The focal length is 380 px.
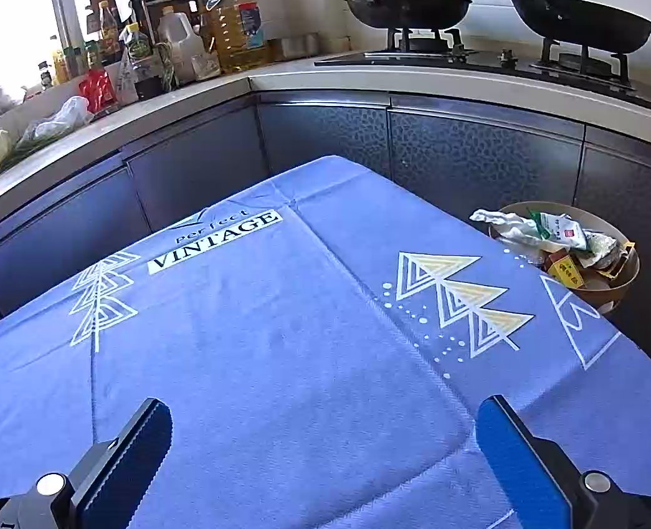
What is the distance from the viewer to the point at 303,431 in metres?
0.237

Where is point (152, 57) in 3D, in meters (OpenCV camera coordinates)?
(-0.518, -0.643, 0.961)

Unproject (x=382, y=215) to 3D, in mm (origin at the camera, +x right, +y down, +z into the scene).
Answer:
(64, -56, 426)

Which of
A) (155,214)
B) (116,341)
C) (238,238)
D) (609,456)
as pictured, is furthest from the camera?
(155,214)

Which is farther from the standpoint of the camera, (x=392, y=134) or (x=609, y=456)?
(x=392, y=134)

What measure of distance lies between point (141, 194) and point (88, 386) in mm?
557

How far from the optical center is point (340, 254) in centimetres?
38.1

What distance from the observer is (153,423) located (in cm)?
9.4

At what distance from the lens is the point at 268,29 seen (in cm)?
112.4

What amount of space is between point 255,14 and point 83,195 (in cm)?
74.8

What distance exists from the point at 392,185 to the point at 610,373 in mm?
334

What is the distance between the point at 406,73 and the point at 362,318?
51.0cm

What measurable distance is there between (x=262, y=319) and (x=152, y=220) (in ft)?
1.910

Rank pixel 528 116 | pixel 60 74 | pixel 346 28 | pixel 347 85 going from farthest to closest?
1. pixel 346 28
2. pixel 60 74
3. pixel 347 85
4. pixel 528 116

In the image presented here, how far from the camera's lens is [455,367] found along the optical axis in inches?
10.23

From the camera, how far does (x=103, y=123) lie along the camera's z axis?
0.787 metres

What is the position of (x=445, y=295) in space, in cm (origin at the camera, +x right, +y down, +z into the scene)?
(10.3, 2.5, 31.8)

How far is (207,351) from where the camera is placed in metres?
0.303

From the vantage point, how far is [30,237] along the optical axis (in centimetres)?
56.4

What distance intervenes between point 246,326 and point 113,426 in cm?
14.2

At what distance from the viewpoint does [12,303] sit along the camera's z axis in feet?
1.809

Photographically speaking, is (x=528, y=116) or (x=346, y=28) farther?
(x=346, y=28)

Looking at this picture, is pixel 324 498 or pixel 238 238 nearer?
pixel 324 498
